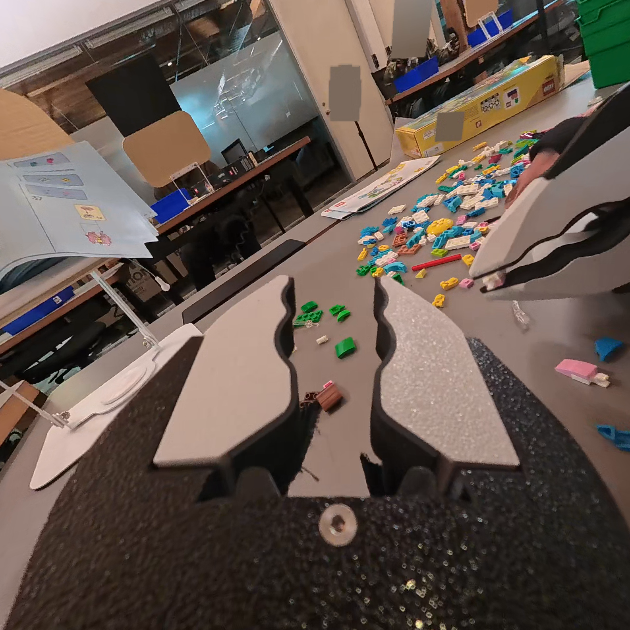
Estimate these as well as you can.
Which of the two, the open instruction booklet at (48, 210) or the yellow box at (478, 107), is further from the camera?
the yellow box
I want the one farther from the camera, pixel (174, 481) or the grey table at (542, 350).
the grey table at (542, 350)
What is the distance between the camera and pixel (191, 60)? No need to be exact. Write numbers in words.
three hundred twenty-seven centimetres
please estimate depth for pixel (246, 16)
No need to be exact. Write numbers in words.
three hundred thirty-three centimetres
How far is pixel (279, 19) from me, looking through this camera? No need to be exact. Write numbers in words.
three hundred thirty-three centimetres
What depth does the camera see pixel (278, 121) at? No need to be exact. Write numbers in words.
three hundred seventy-four centimetres
